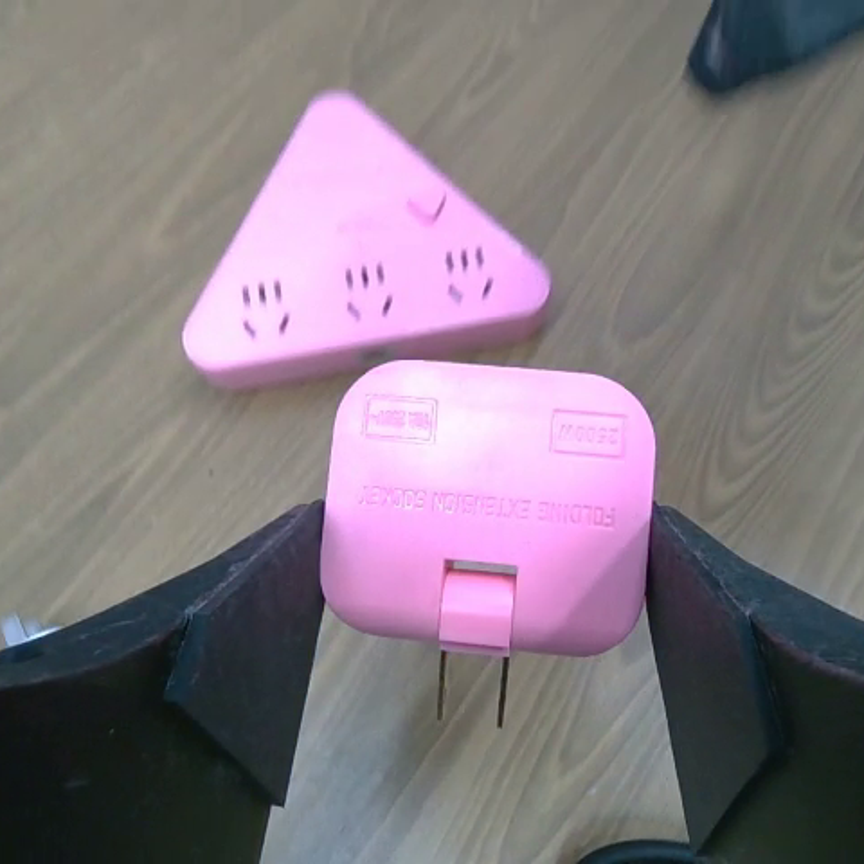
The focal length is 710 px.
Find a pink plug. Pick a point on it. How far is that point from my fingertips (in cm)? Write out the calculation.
Where the fingertips would meet: pixel (486, 519), depth ~ 14.9 cm
Pink plug: pixel (492, 490), depth ~ 13.7 cm
Ahead = object depth - fingertip depth = 13.7 - 14.9 = -1.2 cm
Right of the fingertips ~ 0.2 cm
Down from the fingertips ~ -0.7 cm
Distance = sqrt(ahead**2 + right**2 + down**2) = sqrt((-1.2)**2 + 0.2**2 + (-0.7)**2) = 1.4 cm
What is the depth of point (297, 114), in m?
0.365
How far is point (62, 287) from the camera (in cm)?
31.9
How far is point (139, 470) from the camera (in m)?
0.288
